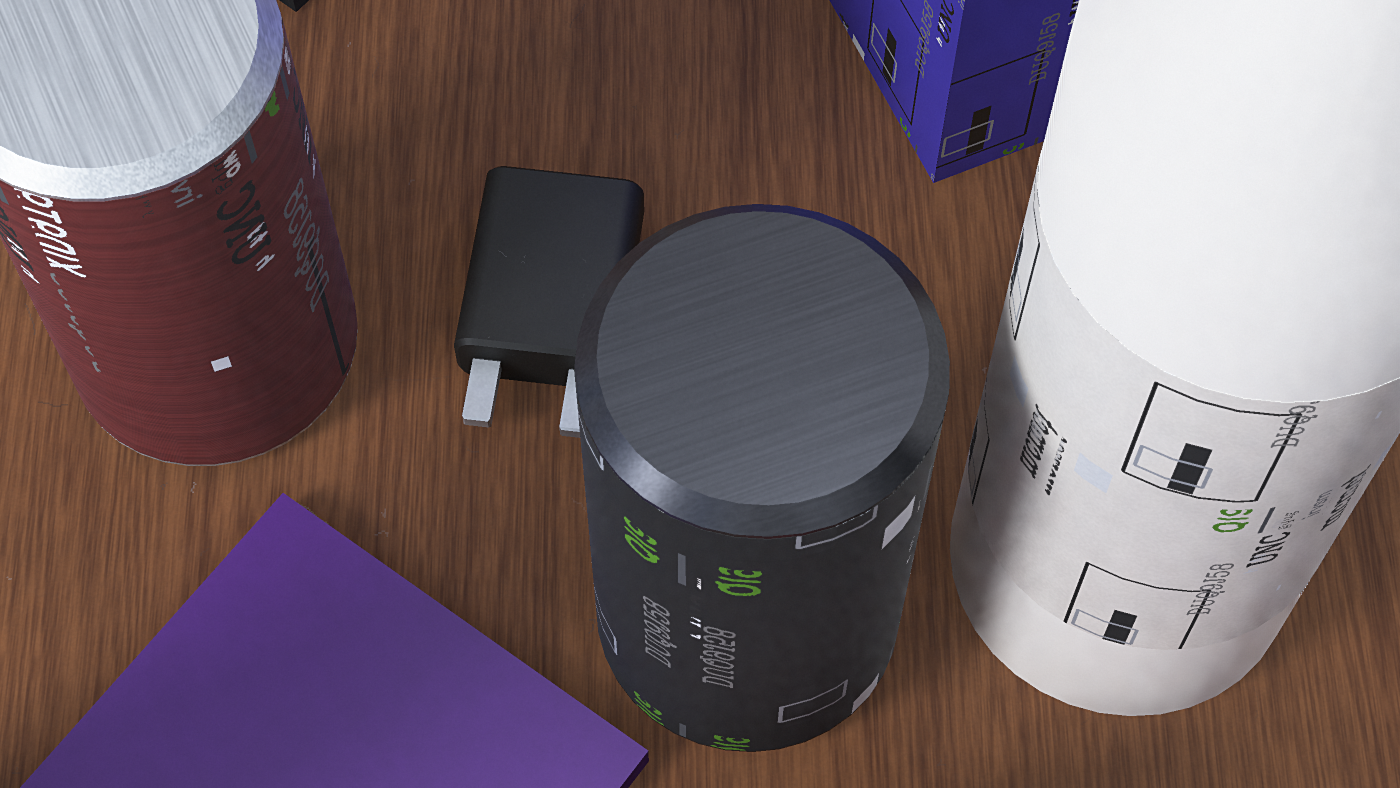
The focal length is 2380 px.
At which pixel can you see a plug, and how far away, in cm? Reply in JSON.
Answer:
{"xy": [538, 279], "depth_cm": 54.2}

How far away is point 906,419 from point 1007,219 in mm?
171

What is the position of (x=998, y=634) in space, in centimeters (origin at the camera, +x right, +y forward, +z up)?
(6.4, 51.0, -5.1)

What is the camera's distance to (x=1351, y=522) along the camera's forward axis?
535mm

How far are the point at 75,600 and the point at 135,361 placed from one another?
6.6 centimetres

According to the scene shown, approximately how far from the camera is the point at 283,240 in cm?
47.8

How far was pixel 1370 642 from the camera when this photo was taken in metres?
0.522

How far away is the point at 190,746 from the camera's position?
50.2 centimetres

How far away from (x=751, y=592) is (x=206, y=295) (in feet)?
0.422

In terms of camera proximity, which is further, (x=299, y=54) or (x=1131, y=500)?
(x=299, y=54)

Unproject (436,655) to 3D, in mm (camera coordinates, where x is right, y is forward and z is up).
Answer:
(-57, 512, -56)

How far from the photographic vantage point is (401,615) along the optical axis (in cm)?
51.6

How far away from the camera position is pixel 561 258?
545 mm

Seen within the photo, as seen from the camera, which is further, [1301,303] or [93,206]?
[93,206]

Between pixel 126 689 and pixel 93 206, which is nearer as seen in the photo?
pixel 93 206

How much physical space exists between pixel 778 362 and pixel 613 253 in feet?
0.451

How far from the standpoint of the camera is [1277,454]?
398 mm

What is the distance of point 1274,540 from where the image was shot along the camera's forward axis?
0.433m
